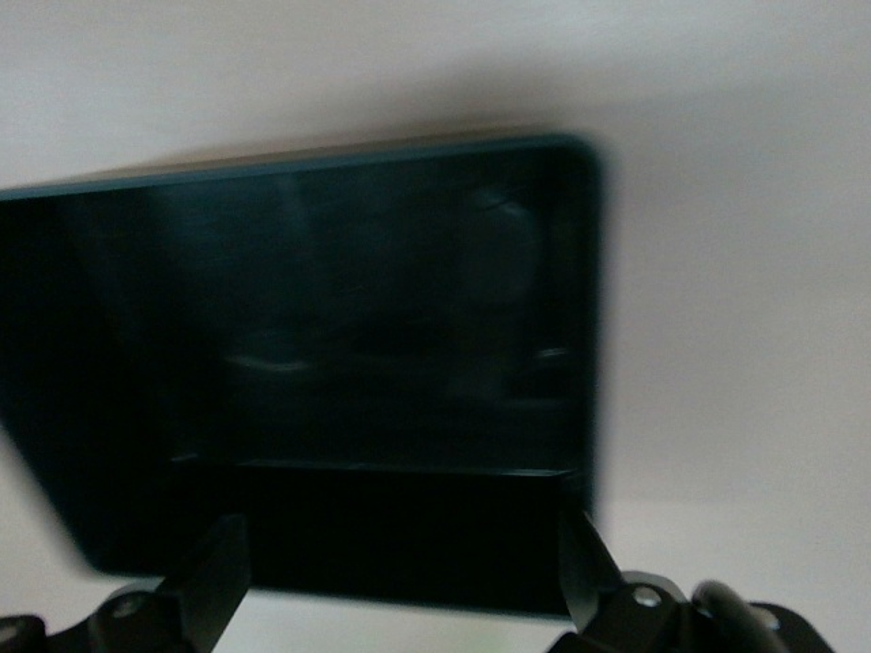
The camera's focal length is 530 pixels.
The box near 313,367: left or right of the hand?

Left.

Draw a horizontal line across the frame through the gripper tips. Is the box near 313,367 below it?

No.

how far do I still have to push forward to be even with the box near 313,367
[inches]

7.4in.

